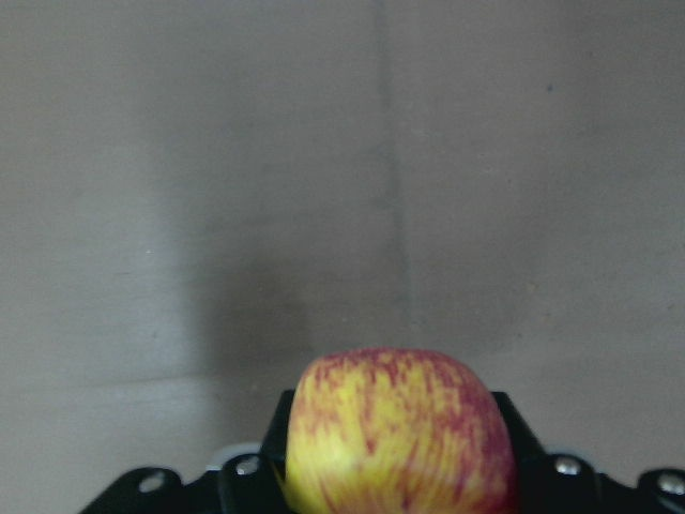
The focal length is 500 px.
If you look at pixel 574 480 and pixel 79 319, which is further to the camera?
pixel 79 319

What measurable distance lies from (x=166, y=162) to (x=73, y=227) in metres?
0.055

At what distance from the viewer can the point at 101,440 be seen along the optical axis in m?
0.250

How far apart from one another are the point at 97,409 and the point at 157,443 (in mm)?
34

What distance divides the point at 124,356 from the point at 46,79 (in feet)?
0.429

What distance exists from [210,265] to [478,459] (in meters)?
0.161

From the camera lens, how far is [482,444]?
10.9cm

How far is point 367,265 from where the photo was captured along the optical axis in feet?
0.747

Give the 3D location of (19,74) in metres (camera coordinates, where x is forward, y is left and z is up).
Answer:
(0.220, 0.147, 0.081)

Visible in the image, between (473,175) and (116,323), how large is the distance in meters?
0.181

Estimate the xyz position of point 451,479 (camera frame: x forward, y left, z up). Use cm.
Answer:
(10.3, -2.0, -4.6)

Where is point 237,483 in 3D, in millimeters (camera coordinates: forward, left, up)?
(101, 23, -46)

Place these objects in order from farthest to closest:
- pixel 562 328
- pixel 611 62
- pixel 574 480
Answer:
pixel 562 328 > pixel 611 62 > pixel 574 480

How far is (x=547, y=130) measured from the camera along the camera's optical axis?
8.42 inches

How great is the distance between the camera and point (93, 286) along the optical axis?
0.237m

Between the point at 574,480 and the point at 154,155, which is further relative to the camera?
the point at 154,155

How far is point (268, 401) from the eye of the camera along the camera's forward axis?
0.242m

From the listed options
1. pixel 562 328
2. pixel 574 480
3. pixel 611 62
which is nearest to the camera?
pixel 574 480

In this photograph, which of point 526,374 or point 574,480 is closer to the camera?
point 574,480

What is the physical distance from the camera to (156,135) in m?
0.222

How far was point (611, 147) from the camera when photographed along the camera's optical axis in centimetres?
21.4

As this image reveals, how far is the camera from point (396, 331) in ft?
0.761
